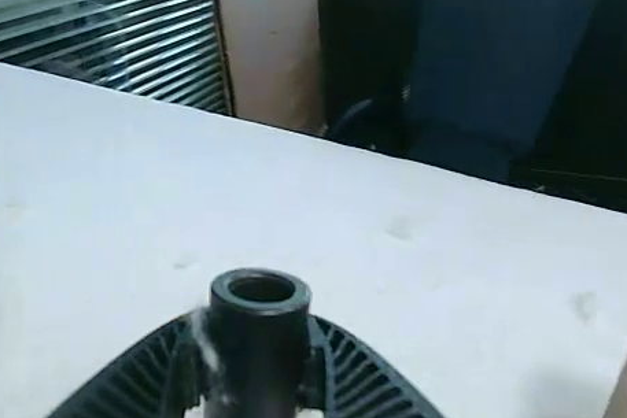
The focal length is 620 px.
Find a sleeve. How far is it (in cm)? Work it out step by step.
Position in the image: (255, 370)
Endpoints: (205, 370), (308, 370)
Span in the image = 308 - 205 = 103 px
Physical span: about 2.0 cm
Depth = focal length * physical span / span in the image = 620 * 2.0 / 103 = 12.0 cm
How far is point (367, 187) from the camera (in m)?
0.44
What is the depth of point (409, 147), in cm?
51.9
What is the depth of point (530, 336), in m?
0.31
